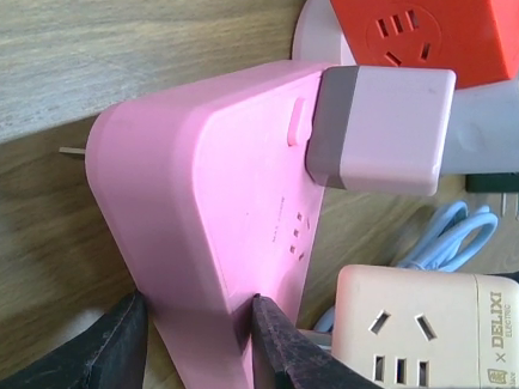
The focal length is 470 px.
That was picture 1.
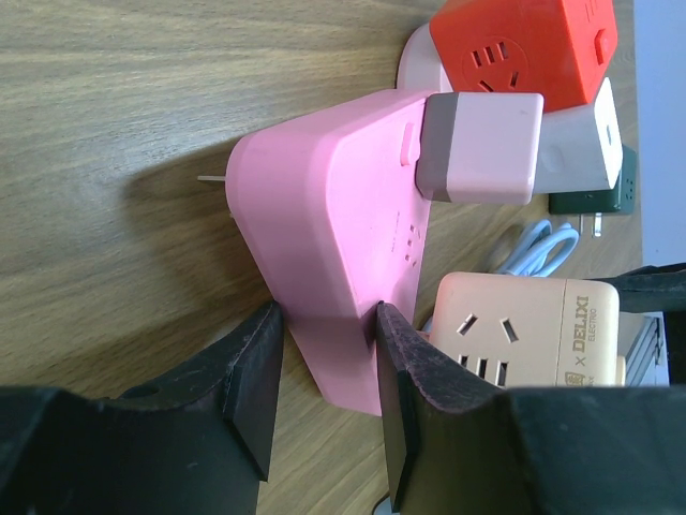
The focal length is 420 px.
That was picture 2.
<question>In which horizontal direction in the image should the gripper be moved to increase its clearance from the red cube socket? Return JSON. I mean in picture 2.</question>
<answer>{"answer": "left"}</answer>
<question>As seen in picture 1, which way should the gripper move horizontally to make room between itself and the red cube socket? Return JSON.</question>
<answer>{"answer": "left"}</answer>
